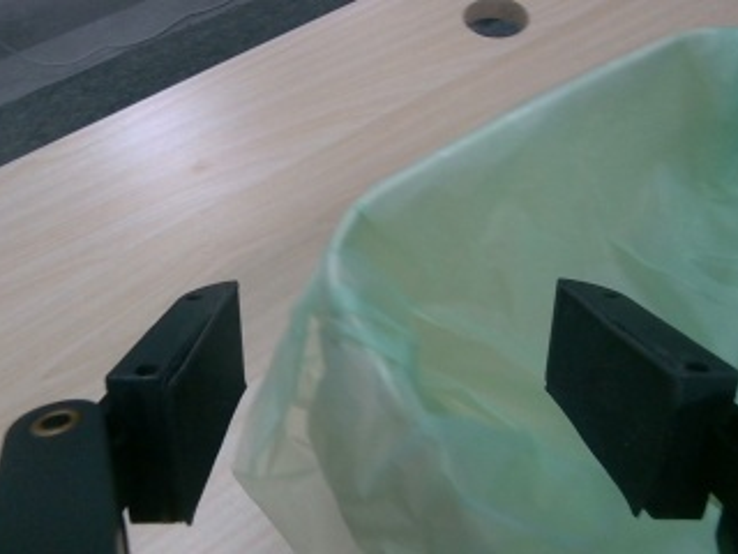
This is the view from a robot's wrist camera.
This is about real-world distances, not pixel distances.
Input: How distant is the spot at 335,388 from the spot at 653,121?
Output: 13.1 cm
Input: How far is the spot at 167,63 from me, looking through this camera?
Output: 135.1 cm
Input: Ranking the spot at 706,455 and the spot at 513,146 by distance from the camera, which comes out farther?
Output: the spot at 513,146
Input: The spot at 706,455 to the spot at 155,238, how far?
Output: 29.8 cm
Input: Next, the distance between the spot at 513,146 and the spot at 167,63.
Output: 145.3 cm
Input: Which one is farther, camera-wise: the spot at 197,91 or the spot at 155,238?
Output: the spot at 197,91
Input: Say which is more distant from the camera: the spot at 653,121 or the spot at 335,388.
Output: the spot at 653,121
